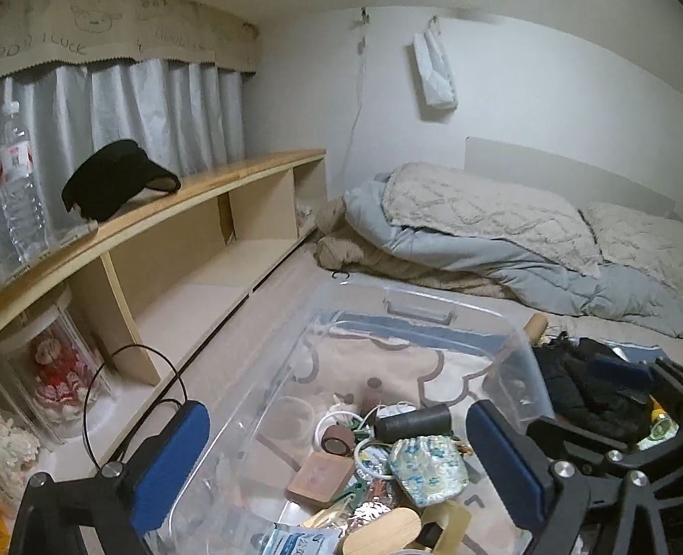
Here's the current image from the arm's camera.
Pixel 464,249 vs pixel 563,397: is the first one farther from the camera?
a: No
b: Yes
b
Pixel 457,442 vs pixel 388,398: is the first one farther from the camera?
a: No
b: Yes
a
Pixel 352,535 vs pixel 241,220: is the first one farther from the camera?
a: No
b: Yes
a
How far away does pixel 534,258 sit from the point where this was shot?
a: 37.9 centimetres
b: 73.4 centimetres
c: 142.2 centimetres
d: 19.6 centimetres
b
